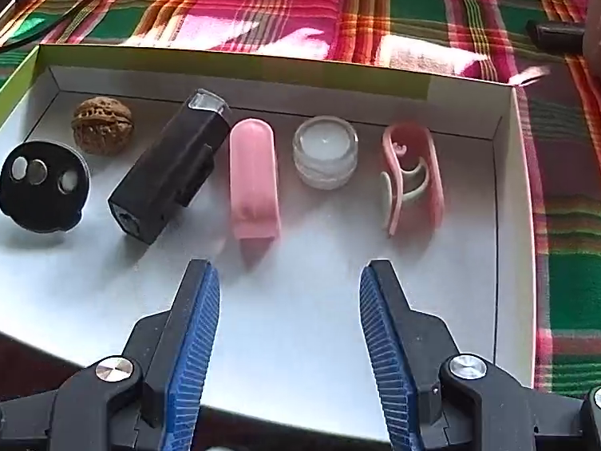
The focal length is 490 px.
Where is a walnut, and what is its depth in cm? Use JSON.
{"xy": [104, 122], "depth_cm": 21.4}
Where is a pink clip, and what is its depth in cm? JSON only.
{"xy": [405, 144], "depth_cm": 19.9}
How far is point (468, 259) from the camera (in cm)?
18.0
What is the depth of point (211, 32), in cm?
29.1
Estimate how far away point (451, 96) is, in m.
0.20
